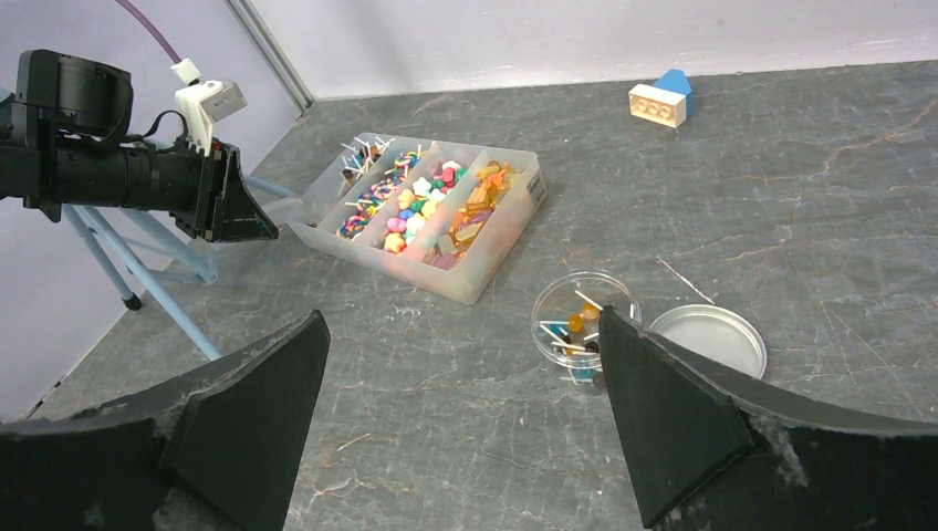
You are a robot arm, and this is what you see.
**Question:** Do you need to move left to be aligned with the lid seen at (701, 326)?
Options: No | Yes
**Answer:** No

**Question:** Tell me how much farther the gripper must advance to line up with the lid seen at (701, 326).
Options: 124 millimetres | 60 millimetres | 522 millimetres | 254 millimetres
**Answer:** 124 millimetres

